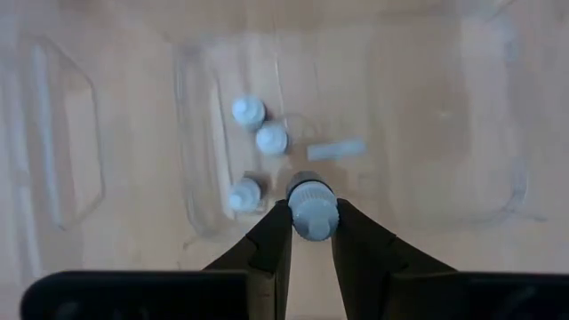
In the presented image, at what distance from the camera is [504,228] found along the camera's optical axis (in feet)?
0.68

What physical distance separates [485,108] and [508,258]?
111 millimetres

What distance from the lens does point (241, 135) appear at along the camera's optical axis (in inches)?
8.79

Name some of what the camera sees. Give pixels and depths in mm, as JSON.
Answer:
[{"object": "small flat label-like strip", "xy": [336, 148], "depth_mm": 218}, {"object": "white-capped dropper bottle", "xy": [310, 206], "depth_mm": 95}]

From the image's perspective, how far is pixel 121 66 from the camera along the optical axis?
0.23 meters

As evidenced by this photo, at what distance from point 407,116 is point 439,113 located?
24mm

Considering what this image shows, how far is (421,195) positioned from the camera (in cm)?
21.3

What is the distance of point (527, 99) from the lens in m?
0.21

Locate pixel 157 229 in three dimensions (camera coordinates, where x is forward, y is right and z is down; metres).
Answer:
(0.225, -0.102, 0.052)

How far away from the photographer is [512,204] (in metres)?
0.21

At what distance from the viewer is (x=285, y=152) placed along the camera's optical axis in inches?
8.68

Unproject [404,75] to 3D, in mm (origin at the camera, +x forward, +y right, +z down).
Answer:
(217, 88, -66)

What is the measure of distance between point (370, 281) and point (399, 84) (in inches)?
7.31

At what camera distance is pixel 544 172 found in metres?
0.21

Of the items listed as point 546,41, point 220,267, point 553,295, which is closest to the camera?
point 553,295

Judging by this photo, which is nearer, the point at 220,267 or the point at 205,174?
the point at 220,267

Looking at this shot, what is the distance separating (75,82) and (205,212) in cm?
15.3

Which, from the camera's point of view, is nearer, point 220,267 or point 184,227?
point 220,267
